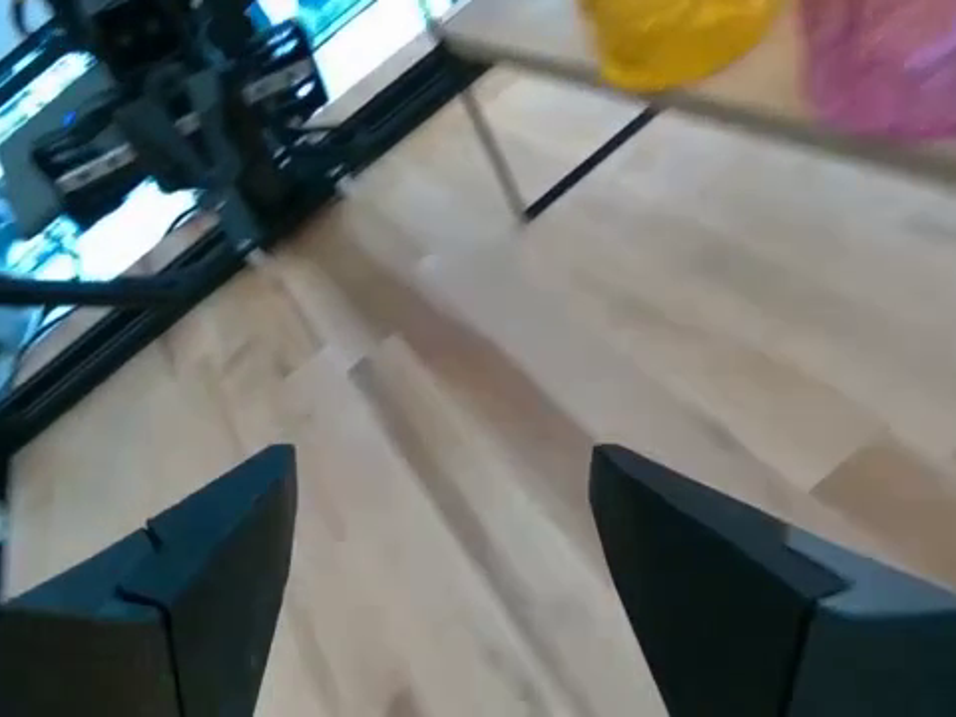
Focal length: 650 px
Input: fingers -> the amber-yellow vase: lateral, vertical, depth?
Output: Right: 8.5 centimeters, up: 8.1 centimeters, forward: 15.1 centimeters.
